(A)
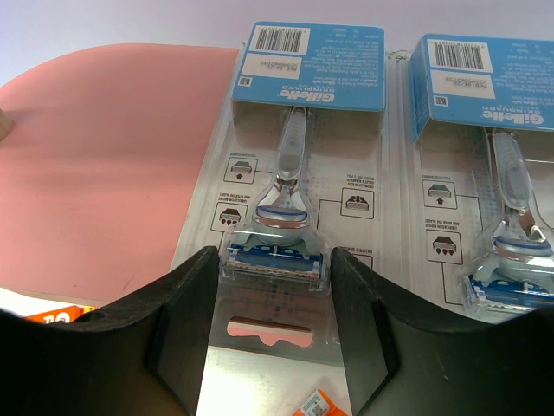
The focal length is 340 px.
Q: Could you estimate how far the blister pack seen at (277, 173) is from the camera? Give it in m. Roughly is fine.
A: 0.16
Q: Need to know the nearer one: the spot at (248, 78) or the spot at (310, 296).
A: spot at (310, 296)
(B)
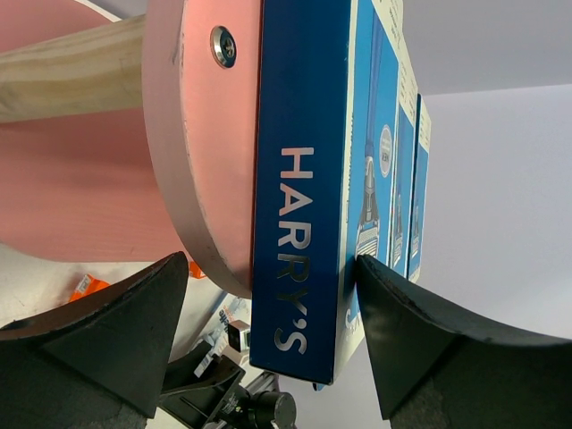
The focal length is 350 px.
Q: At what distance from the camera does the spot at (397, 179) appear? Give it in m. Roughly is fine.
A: 0.23
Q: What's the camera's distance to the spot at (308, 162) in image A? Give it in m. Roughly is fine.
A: 0.18
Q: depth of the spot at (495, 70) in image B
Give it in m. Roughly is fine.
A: 0.64
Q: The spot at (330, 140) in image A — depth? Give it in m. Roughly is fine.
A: 0.19
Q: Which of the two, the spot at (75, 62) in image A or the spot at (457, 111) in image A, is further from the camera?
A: spot at (75, 62) in image A
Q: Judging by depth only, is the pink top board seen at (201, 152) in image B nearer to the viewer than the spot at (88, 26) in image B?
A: Yes.
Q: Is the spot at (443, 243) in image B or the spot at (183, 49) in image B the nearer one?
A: spot at (183, 49) in image B
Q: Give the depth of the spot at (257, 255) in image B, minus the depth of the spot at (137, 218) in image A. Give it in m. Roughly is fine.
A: -0.04
